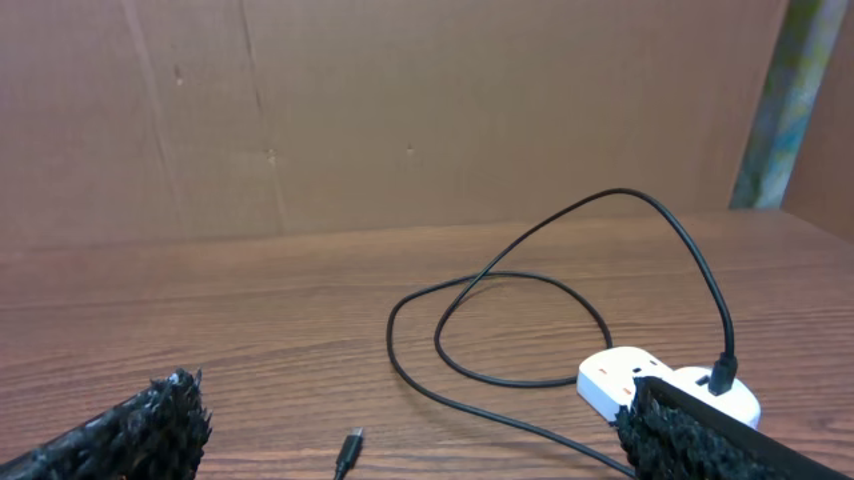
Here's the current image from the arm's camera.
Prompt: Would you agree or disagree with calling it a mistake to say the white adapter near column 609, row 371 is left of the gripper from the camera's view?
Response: agree

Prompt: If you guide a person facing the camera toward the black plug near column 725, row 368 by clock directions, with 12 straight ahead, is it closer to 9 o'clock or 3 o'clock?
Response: 9 o'clock

